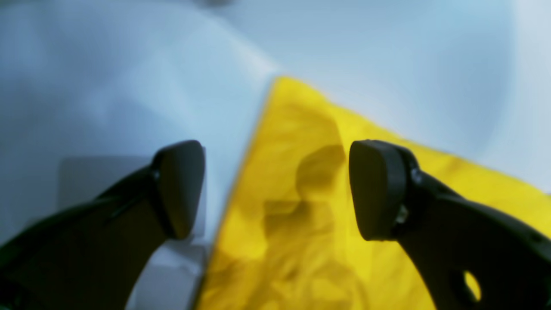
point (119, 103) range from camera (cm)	14.1
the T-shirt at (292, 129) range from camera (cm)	14.9
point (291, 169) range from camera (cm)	14.8
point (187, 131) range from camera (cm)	14.3
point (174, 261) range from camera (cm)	13.9
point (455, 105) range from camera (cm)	16.3
